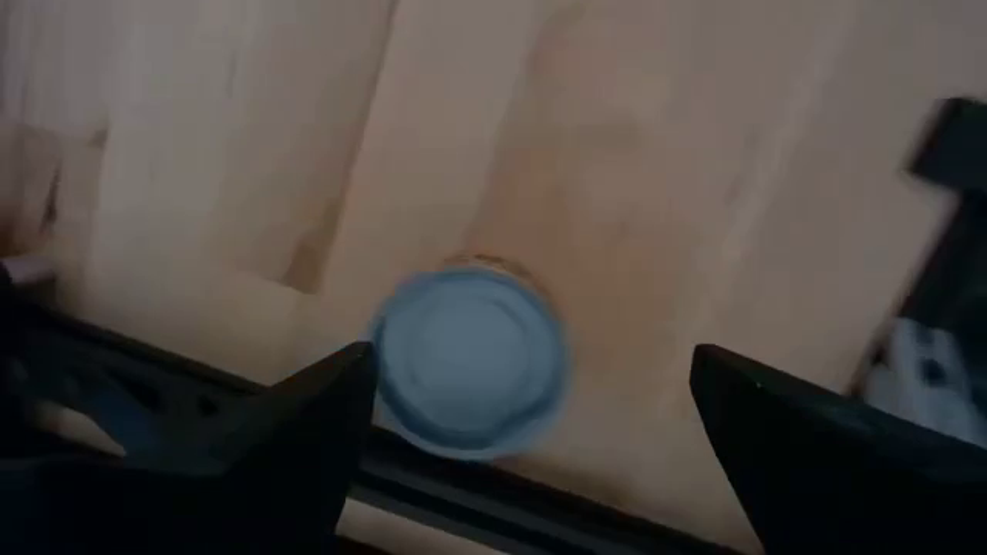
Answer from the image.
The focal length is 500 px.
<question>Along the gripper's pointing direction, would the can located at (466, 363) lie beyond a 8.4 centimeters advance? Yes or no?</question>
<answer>No</answer>
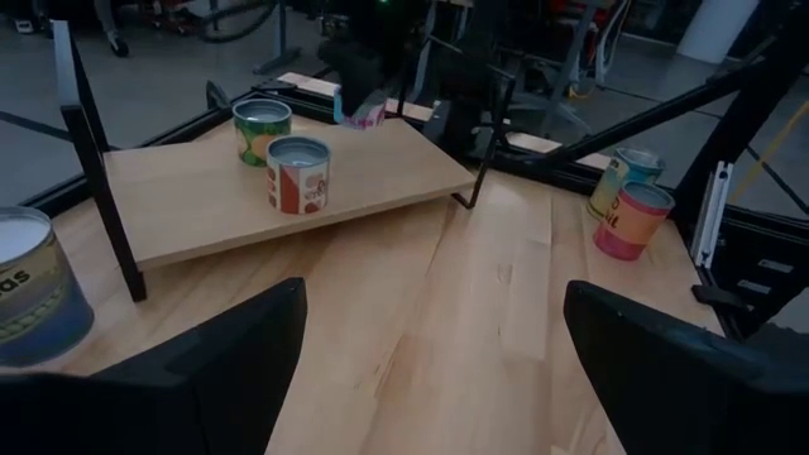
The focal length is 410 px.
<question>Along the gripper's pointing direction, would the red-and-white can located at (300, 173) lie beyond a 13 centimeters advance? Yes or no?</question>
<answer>Yes</answer>
